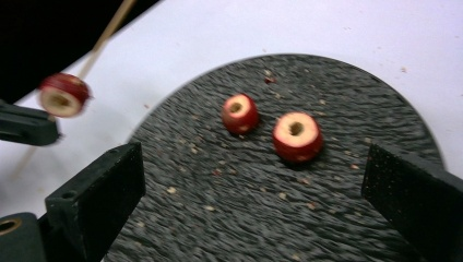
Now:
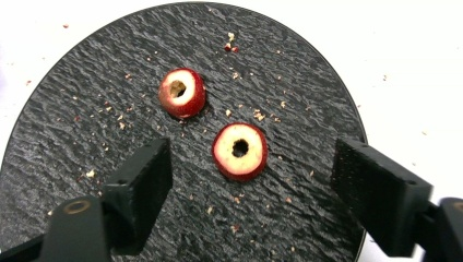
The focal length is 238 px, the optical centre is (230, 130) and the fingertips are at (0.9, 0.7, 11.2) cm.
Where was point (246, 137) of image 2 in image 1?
[298, 119]
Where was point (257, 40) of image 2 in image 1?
[289, 71]
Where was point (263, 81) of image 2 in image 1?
[302, 94]
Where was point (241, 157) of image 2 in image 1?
[299, 135]
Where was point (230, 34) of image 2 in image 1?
[267, 72]
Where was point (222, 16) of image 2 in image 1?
[258, 64]
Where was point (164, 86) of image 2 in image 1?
[225, 108]
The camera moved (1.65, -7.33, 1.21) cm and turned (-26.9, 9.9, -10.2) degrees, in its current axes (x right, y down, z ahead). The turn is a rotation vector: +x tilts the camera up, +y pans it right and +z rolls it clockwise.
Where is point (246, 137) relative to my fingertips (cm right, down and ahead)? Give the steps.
In image 1: (298, 119)
Lens distortion: small
With the camera's turn undone = (298, 119) rotated by (26.9, -9.9, 10.2) degrees = (272, 9)
Disparity in y = 9 − 137 = -128 px
Pixels from centre = 9 − 130 = -121 px
Depth = (focal length × move down − pixels from centre × move ahead) ÷ disparity = (238 × (-7.33) − (-121) × 1.21) ÷ (-128) = (-1744.54 − (-146.41)) ÷ (-128) = -1598.13 ÷ (-128) = 12.5 cm
Right of the camera = (x − centre x) × depth ÷ focal length = (246 − 230) × 12.5 ÷ 238 = 0.8 cm
Down from the camera = (y − centre y) × depth ÷ focal length = (137 − 130) × 12.5 ÷ 238 = 0.4 cm
Offset = (right, down, depth) − fingertips = (0.8, 0.4, 12.5) − (0.9, 0.7, 11.2) = (-0.1, -0.3, 1.3) cm
If I closed now, would that point be between the fingertips? maybe
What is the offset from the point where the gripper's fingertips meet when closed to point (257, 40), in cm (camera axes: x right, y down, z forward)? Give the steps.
In image 1: (289, 71)
Lens distortion: small
With the camera's turn undone = (289, 71) rotated by (26.9, -9.9, 10.2) degrees = (279, -58)
Disparity in y = -58 − 40 = -98 px
Pixels from centre = -58 − 130 = -188 px
Depth = (focal length × move down − pixels from centre × move ahead) ÷ disparity = (238 × (-7.33) − (-188) × 1.21) ÷ (-98) = (-1744.54 − (-227.48)) ÷ (-98) = -1517.06 ÷ (-98) = 15.5 cm
Right of the camera = (x − centre x) × depth ÷ focal length = (257 − 230) × 15.5 ÷ 238 = 1.8 cm
Down from the camera = (y − centre y) × depth ÷ focal length = (40 − 130) × 15.5 ÷ 238 = -5.9 cm
Offset = (right, down, depth) − fingertips = (1.8, -5.9, 15.5) − (0.9, 0.7, 11.2) = (0.9, -6.6, 4.3) cm
If I closed now, would that point be between the fingertips? no
